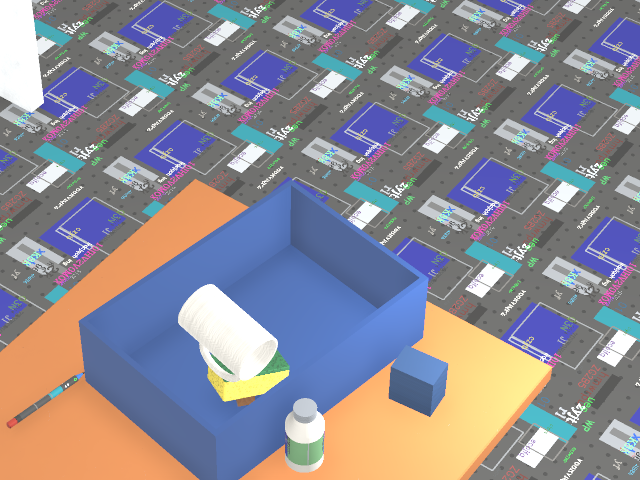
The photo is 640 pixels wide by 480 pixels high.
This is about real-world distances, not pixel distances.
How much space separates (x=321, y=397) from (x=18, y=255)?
1315 millimetres

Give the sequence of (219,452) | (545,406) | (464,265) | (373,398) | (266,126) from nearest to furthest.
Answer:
(219,452)
(373,398)
(545,406)
(464,265)
(266,126)

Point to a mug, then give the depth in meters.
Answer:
[226,334], 2.191 meters

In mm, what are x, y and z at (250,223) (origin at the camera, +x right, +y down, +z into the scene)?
(-95, -23, 2431)

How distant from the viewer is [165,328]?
2.416m

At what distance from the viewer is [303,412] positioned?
2198 millimetres

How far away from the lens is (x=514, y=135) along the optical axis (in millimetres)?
3728

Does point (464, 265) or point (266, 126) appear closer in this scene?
point (464, 265)

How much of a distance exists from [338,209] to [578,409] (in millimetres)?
666

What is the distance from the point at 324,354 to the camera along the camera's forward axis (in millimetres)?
2240

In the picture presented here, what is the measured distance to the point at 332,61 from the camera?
3885 millimetres

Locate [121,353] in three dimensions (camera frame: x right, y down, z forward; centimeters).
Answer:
(-25.0, 14.3, 223.5)

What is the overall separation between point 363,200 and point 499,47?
0.581 m

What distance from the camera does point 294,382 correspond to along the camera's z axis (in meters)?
2.219

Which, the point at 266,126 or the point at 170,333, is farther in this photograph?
the point at 266,126

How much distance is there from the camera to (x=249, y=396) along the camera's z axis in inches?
90.28

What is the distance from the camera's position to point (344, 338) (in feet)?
7.412

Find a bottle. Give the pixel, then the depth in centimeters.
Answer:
(304,437), 220.8 centimeters

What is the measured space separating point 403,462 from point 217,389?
0.845 feet
